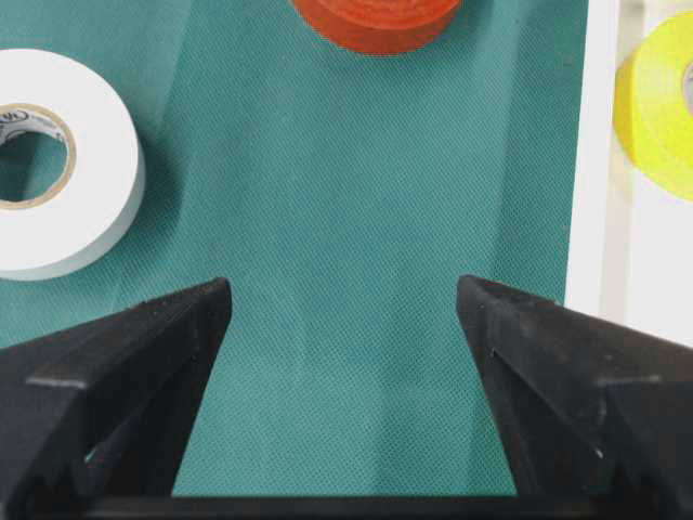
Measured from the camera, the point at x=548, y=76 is 283 mm away.
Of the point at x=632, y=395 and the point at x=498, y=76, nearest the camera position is the point at x=632, y=395.
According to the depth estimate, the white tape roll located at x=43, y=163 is 249 mm from the camera.
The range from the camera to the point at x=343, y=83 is 271 mm.
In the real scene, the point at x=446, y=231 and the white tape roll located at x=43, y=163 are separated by 147 mm, point to point.
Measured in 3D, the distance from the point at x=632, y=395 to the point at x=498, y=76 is 220 mm.
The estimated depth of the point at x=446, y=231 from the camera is 264 mm.
